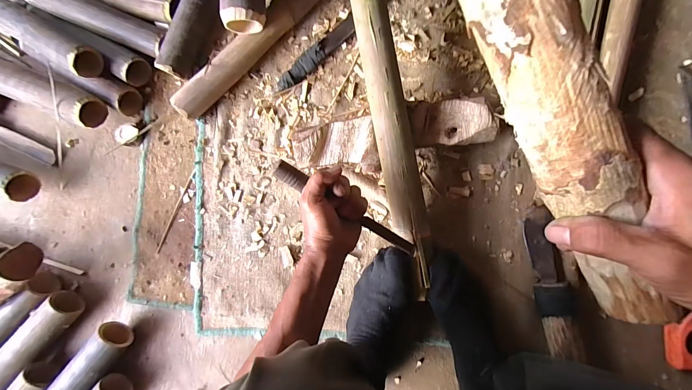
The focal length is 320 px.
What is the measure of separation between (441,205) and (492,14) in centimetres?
37.2

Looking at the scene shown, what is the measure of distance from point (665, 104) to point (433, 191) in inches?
15.07

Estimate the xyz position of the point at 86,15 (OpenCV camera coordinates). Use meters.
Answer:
(-0.472, -0.327, 0.575)

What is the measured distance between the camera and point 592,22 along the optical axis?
0.475m

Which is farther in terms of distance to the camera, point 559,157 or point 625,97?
point 625,97

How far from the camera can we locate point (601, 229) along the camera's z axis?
0.671ft

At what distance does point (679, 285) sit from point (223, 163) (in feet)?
1.988

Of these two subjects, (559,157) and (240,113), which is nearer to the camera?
(559,157)

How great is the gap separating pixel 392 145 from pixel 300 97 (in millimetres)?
217

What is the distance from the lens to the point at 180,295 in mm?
590

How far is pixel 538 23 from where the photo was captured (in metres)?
0.191

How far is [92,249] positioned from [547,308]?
32.19 inches

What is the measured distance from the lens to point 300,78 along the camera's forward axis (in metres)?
0.578

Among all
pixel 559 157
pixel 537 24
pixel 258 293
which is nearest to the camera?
pixel 537 24

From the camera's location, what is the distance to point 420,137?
508 mm

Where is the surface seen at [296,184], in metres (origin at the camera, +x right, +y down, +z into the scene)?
(-0.064, -0.014, 0.414)

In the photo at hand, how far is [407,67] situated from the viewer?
565mm

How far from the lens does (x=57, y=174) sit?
0.636m

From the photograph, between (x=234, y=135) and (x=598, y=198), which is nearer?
(x=598, y=198)

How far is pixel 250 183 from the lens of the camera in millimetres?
590

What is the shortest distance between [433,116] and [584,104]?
325 millimetres

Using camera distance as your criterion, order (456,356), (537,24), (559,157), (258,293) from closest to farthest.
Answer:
(537,24) → (559,157) → (456,356) → (258,293)

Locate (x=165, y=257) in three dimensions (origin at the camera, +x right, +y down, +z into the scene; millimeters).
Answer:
(-344, 119, 601)
